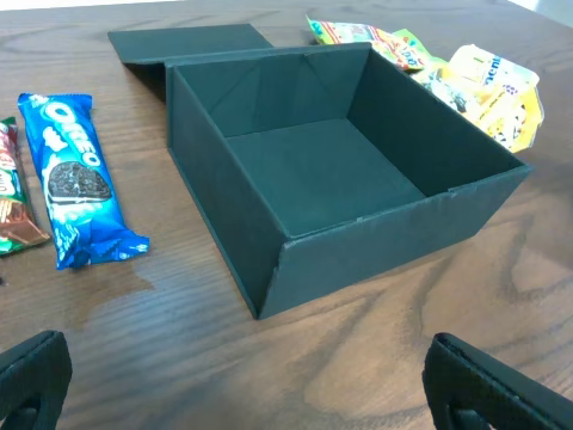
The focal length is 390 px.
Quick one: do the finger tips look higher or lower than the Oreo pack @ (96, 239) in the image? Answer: lower
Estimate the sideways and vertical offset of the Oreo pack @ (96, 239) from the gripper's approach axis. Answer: 9.0 cm left and 4.5 cm down
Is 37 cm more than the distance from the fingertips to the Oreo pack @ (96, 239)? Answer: yep
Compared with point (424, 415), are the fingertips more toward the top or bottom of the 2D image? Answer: top
